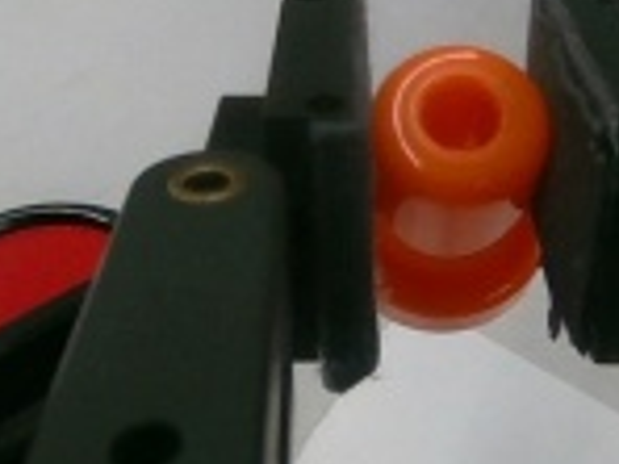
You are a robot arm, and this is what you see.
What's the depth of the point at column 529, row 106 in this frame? 97 mm
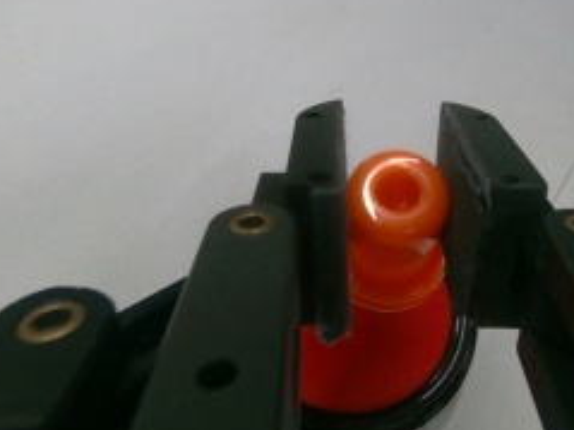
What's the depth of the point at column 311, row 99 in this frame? 187 mm
